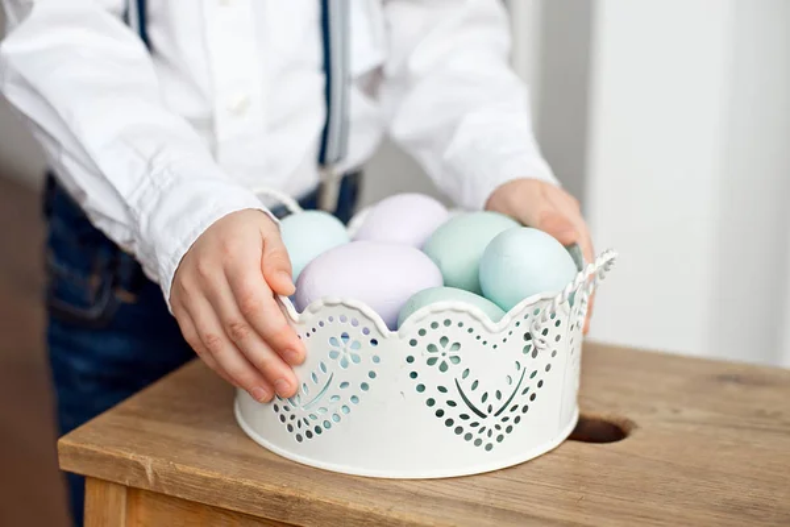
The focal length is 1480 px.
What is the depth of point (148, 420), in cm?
82.5
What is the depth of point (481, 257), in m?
0.814
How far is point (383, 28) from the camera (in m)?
1.098
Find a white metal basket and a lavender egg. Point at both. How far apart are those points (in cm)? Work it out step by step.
White metal basket: pixel (431, 386), depth ≈ 74.6 cm
Lavender egg: pixel (369, 277), depth ≈ 77.6 cm
Gap across the image ≈ 6.3 cm
Depth gap = 77.6 − 74.6 = 3.0 cm
Distance = √(gap across the image² + depth gap²) = √(6.3² + 3.0²) = 7.0 cm
